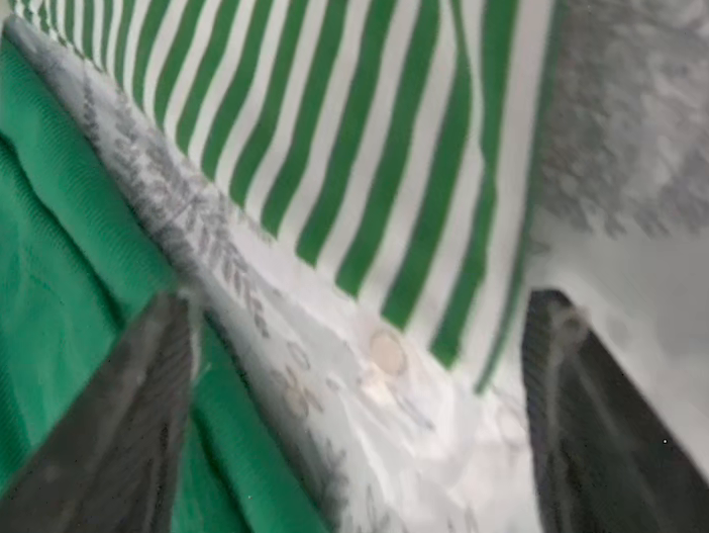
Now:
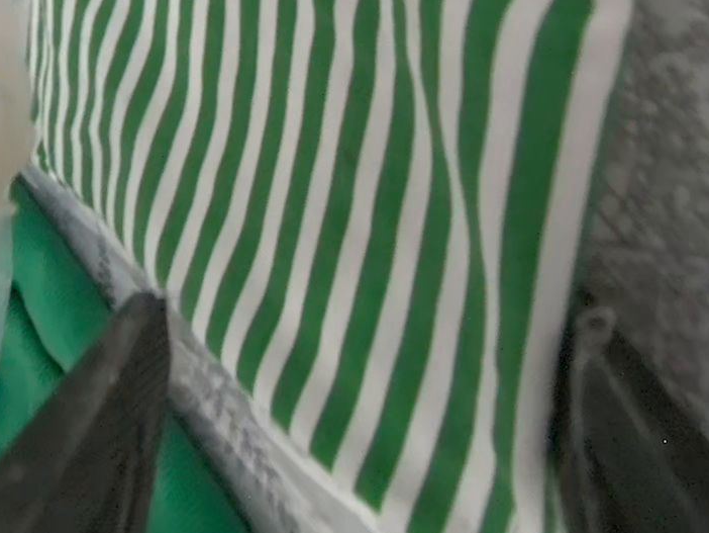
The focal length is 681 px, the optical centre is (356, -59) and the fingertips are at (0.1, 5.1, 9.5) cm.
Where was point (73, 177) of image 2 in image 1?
[73, 30]
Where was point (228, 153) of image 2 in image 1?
out of view
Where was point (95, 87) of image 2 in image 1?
out of view
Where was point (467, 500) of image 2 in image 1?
[436, 282]
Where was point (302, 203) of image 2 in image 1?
[297, 34]
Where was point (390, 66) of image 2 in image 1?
out of view
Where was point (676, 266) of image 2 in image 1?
[588, 5]
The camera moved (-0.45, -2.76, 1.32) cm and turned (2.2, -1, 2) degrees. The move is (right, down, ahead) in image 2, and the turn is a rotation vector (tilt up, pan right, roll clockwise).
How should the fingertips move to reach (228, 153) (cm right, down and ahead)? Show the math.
Match in image 1: out of view, so can't triangulate
Depth ≈ 14.6 cm
Right of the camera ≈ -2.7 cm
Down from the camera ≈ 4.2 cm
Offset = (right, down, depth) - fingertips = (-2.7, 4.2, 14.6) - (0.1, 5.1, 9.5) = (-2.8, -0.9, 5.1) cm
Is that point where the fingertips would close? no
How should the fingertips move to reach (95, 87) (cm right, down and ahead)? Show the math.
Match in image 1: out of view, so can't triangulate
Depth ≈ 18.3 cm
Right of the camera ≈ -7.0 cm
Down from the camera ≈ 3.7 cm
Offset = (right, down, depth) - fingertips = (-7.0, 3.7, 18.3) - (0.1, 5.1, 9.5) = (-7.1, -1.4, 8.8) cm
Is that point where the fingertips would close? no
